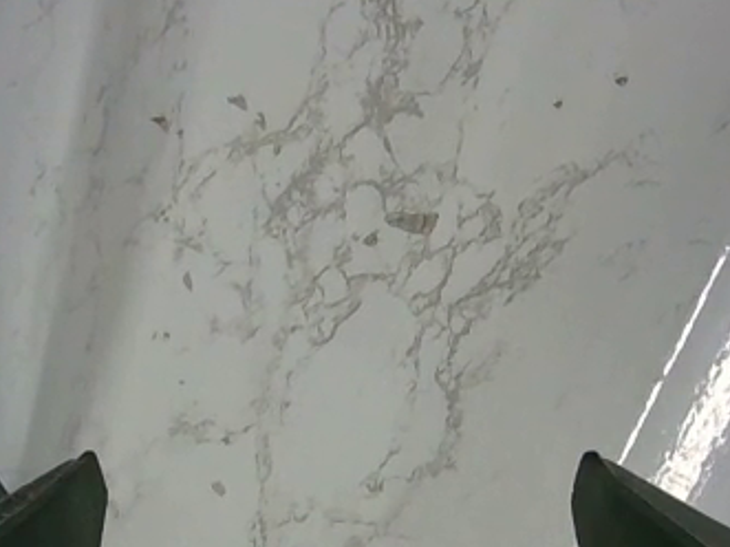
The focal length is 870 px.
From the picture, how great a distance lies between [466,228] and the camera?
0.317 meters

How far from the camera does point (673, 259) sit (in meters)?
0.261

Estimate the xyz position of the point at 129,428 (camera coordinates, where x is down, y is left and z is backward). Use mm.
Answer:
(86, 130, -466)

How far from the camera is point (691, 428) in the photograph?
25.3 cm

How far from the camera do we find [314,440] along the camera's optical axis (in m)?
0.364

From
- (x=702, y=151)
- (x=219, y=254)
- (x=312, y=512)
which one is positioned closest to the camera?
(x=702, y=151)

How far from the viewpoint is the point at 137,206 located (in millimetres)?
472

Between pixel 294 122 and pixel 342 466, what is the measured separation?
0.151m

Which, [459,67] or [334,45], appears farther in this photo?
[334,45]

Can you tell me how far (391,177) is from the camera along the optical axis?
34.4cm

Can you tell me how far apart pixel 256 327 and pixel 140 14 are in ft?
0.659

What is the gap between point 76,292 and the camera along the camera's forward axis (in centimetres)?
51.5

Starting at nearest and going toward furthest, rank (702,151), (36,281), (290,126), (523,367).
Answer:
(702,151), (523,367), (290,126), (36,281)

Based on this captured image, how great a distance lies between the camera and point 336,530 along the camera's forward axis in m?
0.350

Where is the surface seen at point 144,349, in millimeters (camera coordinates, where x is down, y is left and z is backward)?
(41, 118, -459)

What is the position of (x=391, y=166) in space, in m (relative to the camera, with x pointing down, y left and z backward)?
(-0.041, -0.010, -0.344)

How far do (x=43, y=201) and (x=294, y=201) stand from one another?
0.242 metres

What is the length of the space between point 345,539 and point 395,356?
0.081 meters

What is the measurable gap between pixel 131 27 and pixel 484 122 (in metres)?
0.256

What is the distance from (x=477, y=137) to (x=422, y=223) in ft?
0.125

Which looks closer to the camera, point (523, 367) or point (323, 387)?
point (523, 367)

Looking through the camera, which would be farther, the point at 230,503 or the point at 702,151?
the point at 230,503

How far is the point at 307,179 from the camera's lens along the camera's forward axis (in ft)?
1.240
